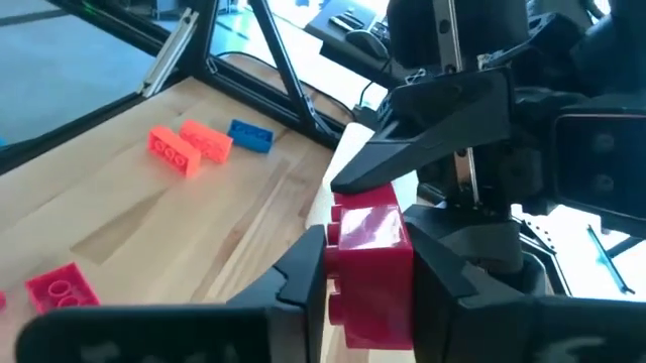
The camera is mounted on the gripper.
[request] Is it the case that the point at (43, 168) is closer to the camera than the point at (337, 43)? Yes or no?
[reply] Yes.
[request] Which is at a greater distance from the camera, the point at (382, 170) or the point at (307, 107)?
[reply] The point at (307, 107), I'd say.
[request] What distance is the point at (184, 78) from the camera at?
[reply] Close to 0.555 m.
